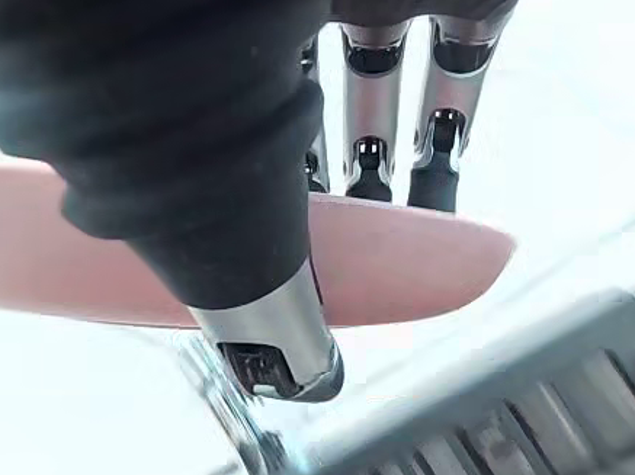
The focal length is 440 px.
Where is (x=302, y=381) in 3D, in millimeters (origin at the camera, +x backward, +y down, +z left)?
(-93, 32, 3)

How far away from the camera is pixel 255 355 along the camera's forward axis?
0.08 meters

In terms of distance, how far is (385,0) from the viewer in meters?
0.07

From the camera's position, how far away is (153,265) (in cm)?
6.8

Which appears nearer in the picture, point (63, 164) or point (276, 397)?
point (63, 164)

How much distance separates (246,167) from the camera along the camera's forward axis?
5.4 centimetres

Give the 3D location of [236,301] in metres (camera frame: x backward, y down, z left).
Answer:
(-0.072, 0.011, 0.013)

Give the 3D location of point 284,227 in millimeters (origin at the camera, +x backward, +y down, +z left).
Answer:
(-65, -1, 5)

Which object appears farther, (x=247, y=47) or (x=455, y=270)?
(x=455, y=270)

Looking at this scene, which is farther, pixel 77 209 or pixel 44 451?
pixel 44 451

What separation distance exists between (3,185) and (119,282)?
0.101 feet

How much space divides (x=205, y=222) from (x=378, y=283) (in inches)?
2.37

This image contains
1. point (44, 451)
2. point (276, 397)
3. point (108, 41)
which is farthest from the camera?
point (44, 451)

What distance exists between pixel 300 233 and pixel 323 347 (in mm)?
33

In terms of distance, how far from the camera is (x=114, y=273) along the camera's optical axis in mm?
95

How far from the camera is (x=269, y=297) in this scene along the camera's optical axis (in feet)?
0.24

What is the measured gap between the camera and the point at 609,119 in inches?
15.04

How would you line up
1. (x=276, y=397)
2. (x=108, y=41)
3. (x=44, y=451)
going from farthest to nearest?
(x=44, y=451) → (x=276, y=397) → (x=108, y=41)

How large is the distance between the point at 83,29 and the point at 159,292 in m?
0.06

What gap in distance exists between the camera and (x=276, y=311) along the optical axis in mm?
77

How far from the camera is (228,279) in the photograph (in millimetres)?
68

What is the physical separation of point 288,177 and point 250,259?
1.4cm

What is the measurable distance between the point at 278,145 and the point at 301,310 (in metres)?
0.04
